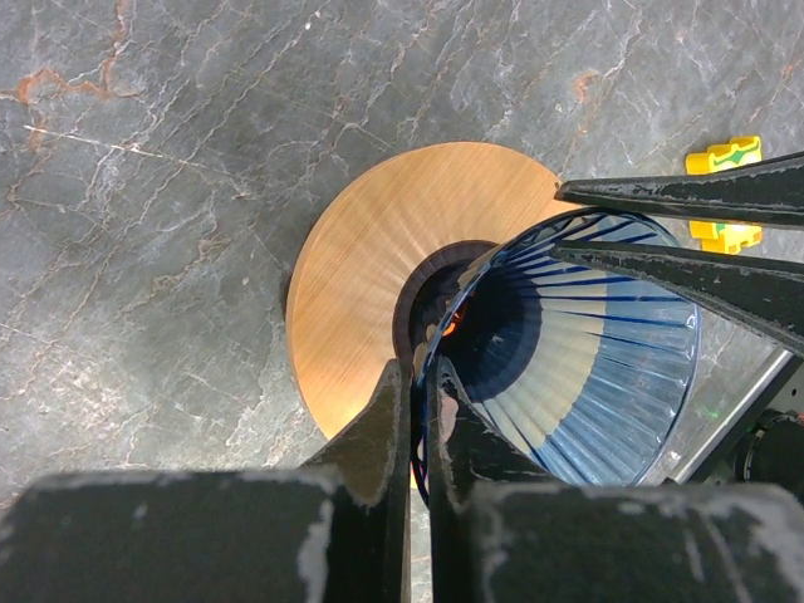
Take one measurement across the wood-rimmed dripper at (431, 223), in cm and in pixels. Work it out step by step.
Actual span ≈ 9.7 cm
Edge pixels: (290, 360), (508, 149)
Span in pixels = √((508 - 290)² + (360 - 149)²) = 303 px
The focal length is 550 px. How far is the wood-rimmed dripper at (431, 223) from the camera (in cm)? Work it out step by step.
Distance from the camera = focal length · actual span / span in pixels = 550 · 9.7 / 303 = 17.6 cm
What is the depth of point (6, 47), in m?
0.193
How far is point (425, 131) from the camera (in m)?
0.267
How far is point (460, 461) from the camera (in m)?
0.081
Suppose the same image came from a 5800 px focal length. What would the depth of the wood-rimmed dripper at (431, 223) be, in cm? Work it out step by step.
Distance from the camera = focal length · actual span / span in pixels = 5800 · 9.7 / 303 = 185.7 cm
